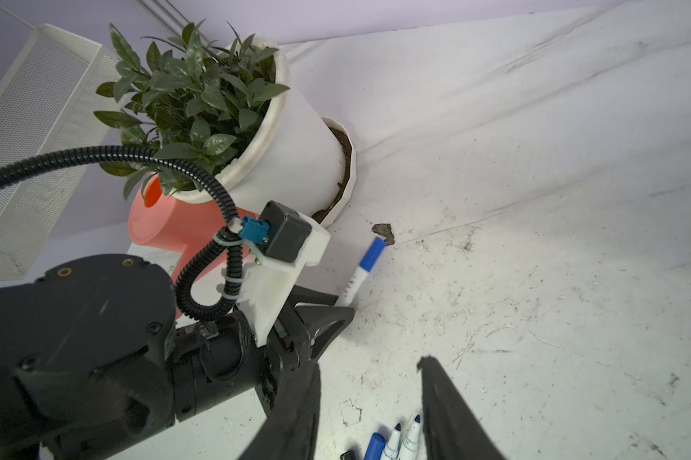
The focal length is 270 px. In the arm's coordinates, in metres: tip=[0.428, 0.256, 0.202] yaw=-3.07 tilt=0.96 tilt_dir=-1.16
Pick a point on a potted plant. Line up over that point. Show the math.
Potted plant: at (215, 108)
Where the gripper would land: (453, 360)
Gap right in the image ≈ -0.128 m
Gap up in the image ≈ 0.164 m
Image right, in the arm's axes = (cos(yaw), sin(yaw)) = (cos(-3.07), sin(-3.07)) = (-0.997, -0.072)
Image up, in the arm's axes = (-sin(yaw), cos(yaw)) = (0.072, -0.997)
Move = gap right × image right + gap up × image up = -0.128 × (-0.997, -0.072) + 0.164 × (0.072, -0.997) = (0.139, -0.154) m
Goal = tip + move = (0.428, 0.256) + (0.139, -0.154) = (0.567, 0.102) m
Length of the move = √(0.139² + (-0.154)²) = 0.207 m
Lined up before moving (within 0.02 m)? 0.207 ≥ 0.02, so no
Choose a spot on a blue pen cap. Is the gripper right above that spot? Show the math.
Blue pen cap: at (375, 251)
Where the gripper would land: (453, 360)
Gap right in the image ≈ -0.066 m
Gap up in the image ≈ 0.096 m
Image right, in the arm's axes = (cos(yaw), sin(yaw)) = (cos(-3.07), sin(-3.07)) = (-0.997, -0.072)
Image up, in the arm's axes = (-sin(yaw), cos(yaw)) = (0.072, -0.997)
Move = gap right × image right + gap up × image up = -0.066 × (-0.997, -0.072) + 0.096 × (0.072, -0.997) = (0.073, -0.091) m
Goal = tip + move = (0.428, 0.256) + (0.073, -0.091) = (0.501, 0.165) m
Length of the move = √(0.073² + (-0.091)²) = 0.117 m
Lined up (within 0.02 m)? 0.117 ≥ 0.02, so no
